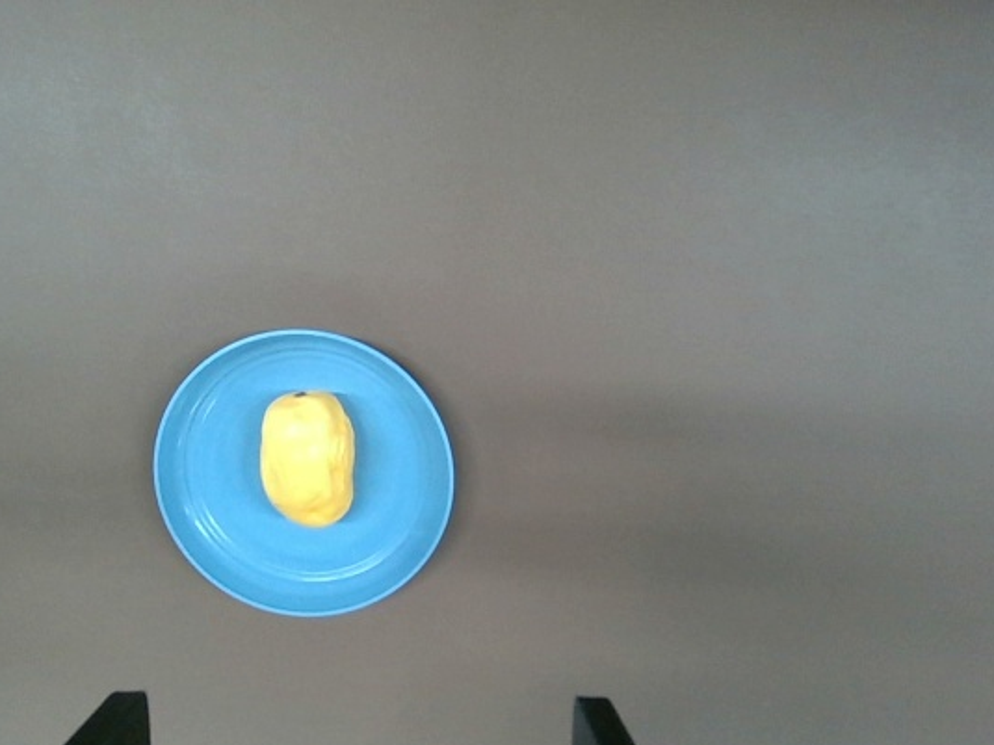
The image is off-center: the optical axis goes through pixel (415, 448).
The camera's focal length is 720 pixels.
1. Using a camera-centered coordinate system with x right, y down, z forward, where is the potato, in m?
(-0.064, 0.007, 0.438)
